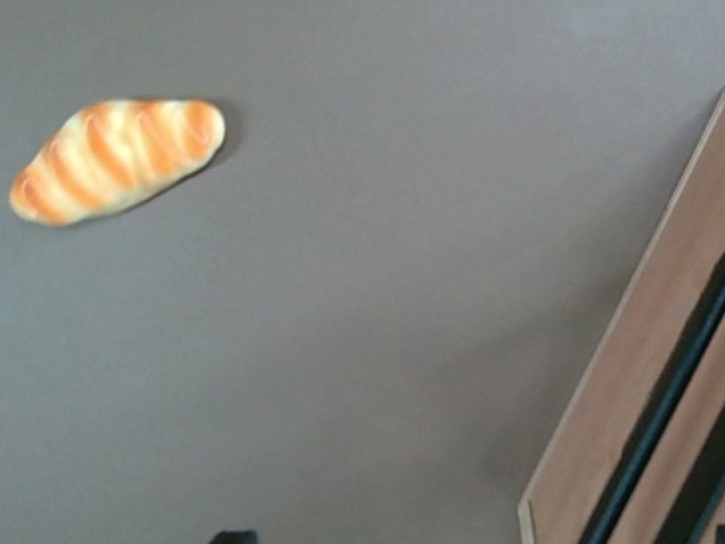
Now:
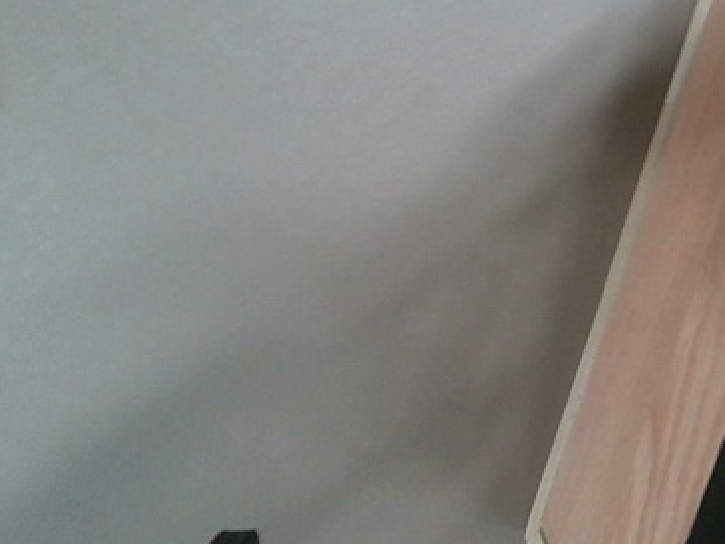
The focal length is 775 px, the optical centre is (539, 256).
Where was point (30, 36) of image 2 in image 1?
[273, 104]
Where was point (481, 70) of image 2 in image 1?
[543, 166]
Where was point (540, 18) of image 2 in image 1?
[588, 139]
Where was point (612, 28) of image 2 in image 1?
[636, 152]
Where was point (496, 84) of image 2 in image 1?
[552, 177]
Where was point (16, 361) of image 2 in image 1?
[212, 303]
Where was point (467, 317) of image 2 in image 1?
[505, 332]
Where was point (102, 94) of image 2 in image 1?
[305, 144]
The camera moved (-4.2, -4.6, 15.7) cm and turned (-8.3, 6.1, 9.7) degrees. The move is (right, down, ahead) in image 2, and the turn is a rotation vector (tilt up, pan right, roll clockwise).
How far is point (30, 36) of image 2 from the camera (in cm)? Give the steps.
In image 1: (273, 104)
Lens distortion: small
Without the rotation = (273, 104) rotated by (8.3, -6.1, -9.7) degrees = (131, 33)
Disparity in x = 131 − 30 = 101 px
Pixels from centre = 131 − 539 = -408 px
Depth = (focal length × move right − pixels from centre × move ahead) ÷ disparity = (775 × (-4.2) − (-408) × 15.7) ÷ 101 = (-3255 − (-6405.6)) ÷ 101 = 3150.6 ÷ 101 = 31.2 cm
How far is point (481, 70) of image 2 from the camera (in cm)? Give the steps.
In image 1: (543, 166)
Lens distortion: small
Without the rotation = (543, 166) rotated by (8.3, -6.1, -9.7) degrees = (434, 57)
Disparity in x = 434 − 481 = -47 px
Pixels from centre = 434 − 539 = -105 px
Depth = (focal length × move right − pixels from centre × move ahead) ÷ disparity = (775 × (-4.2) − (-105) × 15.7) ÷ (-47) = (-3255 − (-1648.5)) ÷ (-47) = -1606.5 ÷ (-47) = 34.2 cm
